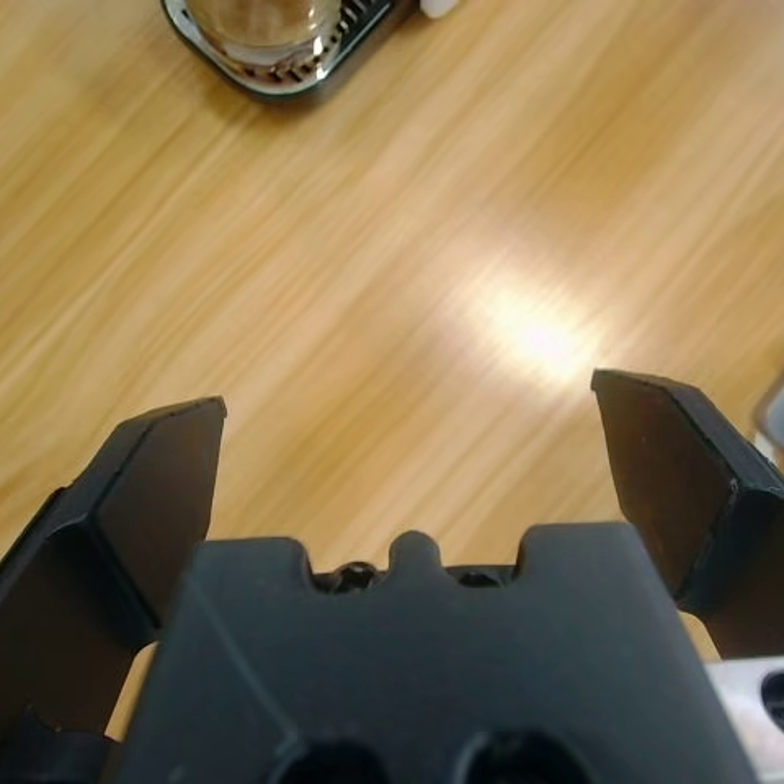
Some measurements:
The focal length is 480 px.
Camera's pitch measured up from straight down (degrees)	7
